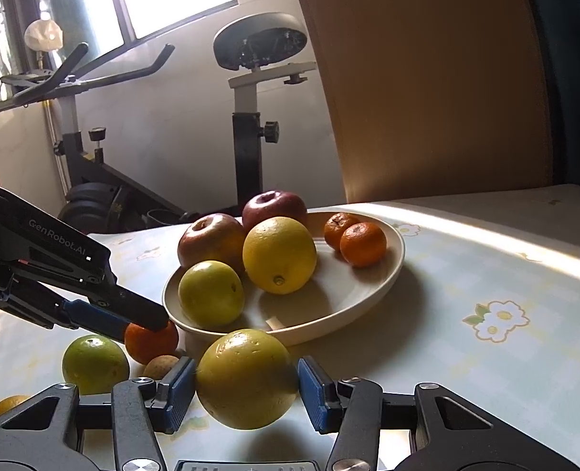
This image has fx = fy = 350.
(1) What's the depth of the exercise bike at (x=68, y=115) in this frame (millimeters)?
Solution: about 915 millimeters
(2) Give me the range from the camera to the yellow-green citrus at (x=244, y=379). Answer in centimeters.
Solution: about 11.5 centimeters
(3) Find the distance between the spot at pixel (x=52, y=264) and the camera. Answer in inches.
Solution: about 5.8 inches
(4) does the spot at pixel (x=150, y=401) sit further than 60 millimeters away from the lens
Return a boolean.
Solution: true
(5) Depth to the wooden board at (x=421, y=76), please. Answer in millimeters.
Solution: about 409 millimeters
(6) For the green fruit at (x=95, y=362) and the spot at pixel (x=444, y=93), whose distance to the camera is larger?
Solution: the spot at pixel (x=444, y=93)
